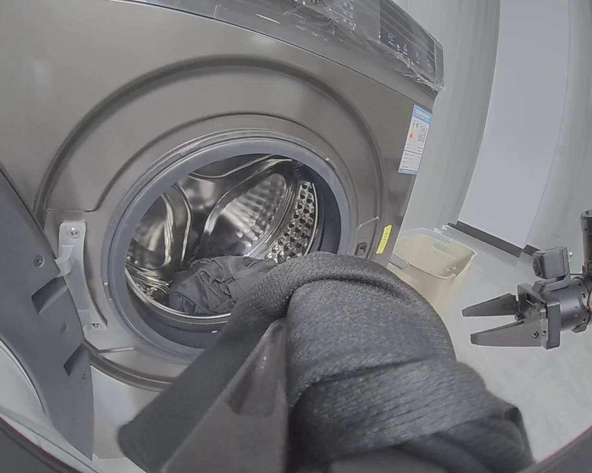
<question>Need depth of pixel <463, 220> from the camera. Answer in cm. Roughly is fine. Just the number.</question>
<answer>222</answer>
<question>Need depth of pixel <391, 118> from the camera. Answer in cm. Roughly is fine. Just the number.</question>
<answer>30</answer>
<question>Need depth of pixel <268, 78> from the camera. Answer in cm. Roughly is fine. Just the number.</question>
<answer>20</answer>
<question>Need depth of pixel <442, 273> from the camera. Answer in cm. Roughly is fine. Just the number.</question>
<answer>92</answer>
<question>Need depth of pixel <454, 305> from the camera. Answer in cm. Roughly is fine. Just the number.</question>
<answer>109</answer>
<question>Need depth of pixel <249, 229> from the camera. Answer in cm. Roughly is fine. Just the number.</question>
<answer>62</answer>
